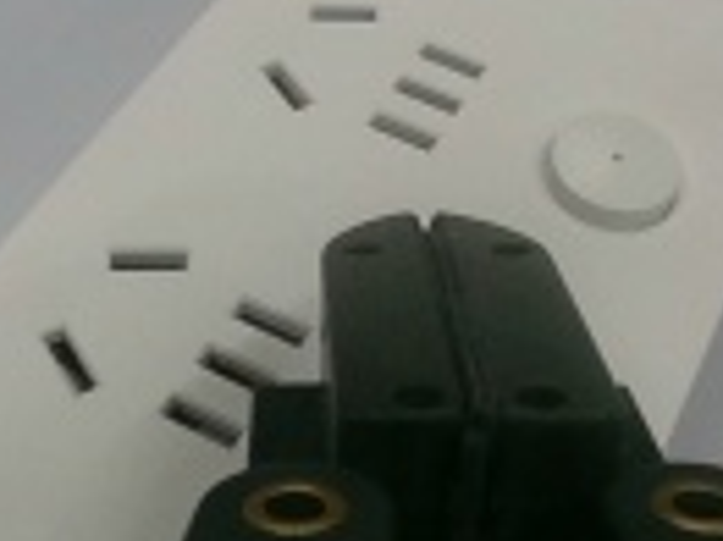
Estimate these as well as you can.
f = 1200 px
What's the camera's distance to the point at (146, 438)?
110mm
What's the camera's distance to the point at (278, 41)?
143mm
What's the camera's distance to the point at (620, 85)?
143mm
What's the camera's distance to the point at (124, 372)?
114mm
What's the camera's distance to the point at (560, 471)?
81mm
What's the camera's distance to the point at (13, 367)?
114mm
Please give distance of the point at (278, 41) from the point at (560, 471).
77mm
Estimate depth: the point at (400, 372).
88mm
